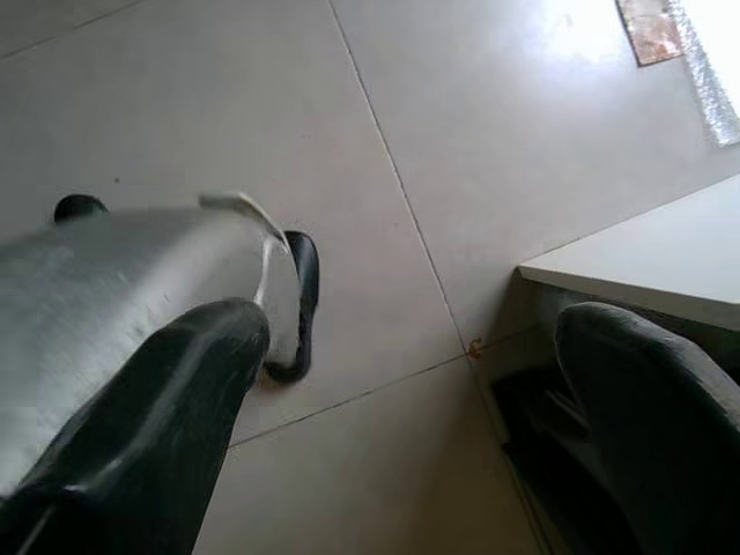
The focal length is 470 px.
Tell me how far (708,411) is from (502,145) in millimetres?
615

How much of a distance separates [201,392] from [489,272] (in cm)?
60.7

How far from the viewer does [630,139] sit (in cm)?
63.7

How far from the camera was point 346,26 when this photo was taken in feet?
2.00

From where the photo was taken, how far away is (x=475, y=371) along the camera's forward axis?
66.0cm

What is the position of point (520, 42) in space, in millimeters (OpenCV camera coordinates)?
(201, -309, 620)

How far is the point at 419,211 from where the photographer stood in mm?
634

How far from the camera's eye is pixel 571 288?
1.666ft

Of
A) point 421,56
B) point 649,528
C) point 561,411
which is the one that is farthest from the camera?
point 421,56

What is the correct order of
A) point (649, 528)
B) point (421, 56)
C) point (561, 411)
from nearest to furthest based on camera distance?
1. point (649, 528)
2. point (561, 411)
3. point (421, 56)

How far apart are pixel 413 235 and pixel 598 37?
14.29 inches

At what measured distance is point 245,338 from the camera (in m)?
0.09

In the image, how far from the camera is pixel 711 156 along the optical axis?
64.3 cm

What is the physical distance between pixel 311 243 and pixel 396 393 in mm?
240

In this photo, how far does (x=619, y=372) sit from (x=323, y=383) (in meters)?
0.60

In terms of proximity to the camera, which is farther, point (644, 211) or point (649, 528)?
point (644, 211)

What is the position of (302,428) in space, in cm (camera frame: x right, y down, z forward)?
(-9.5, 21.6, 65.4)

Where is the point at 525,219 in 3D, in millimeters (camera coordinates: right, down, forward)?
(213, -75, 641)

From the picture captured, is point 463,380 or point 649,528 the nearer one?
point 649,528

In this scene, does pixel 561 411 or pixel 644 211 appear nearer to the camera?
pixel 561 411

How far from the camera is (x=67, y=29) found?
0.59m

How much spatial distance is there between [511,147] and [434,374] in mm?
328

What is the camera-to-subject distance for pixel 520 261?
64.6 centimetres
